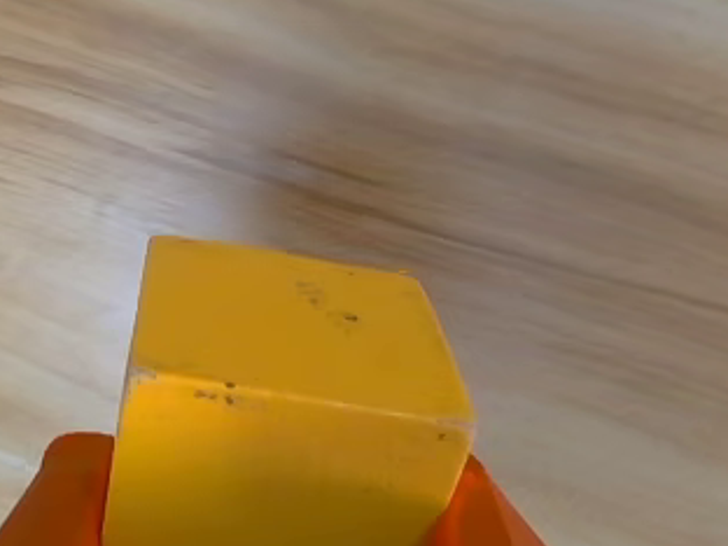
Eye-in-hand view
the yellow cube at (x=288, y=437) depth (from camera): 4in
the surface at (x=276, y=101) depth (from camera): 9in
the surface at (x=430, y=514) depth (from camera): 4in
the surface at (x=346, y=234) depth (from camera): 9in
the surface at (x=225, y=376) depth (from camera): 4in
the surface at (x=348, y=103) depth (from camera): 9in
